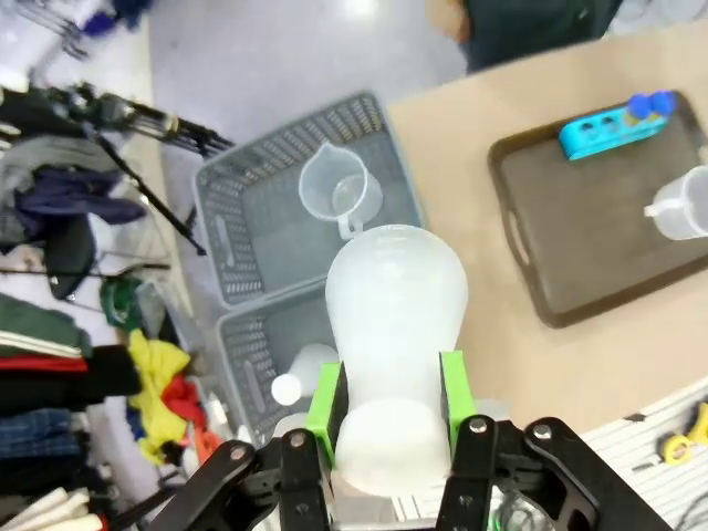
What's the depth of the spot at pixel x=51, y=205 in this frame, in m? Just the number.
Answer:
1.314
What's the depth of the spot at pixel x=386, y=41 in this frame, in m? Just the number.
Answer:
1.570
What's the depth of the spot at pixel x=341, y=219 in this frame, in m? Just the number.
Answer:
0.530
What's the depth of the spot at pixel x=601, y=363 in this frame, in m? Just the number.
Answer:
0.526
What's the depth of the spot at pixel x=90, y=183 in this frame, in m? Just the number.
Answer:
1.490
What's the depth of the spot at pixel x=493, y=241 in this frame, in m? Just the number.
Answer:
0.576
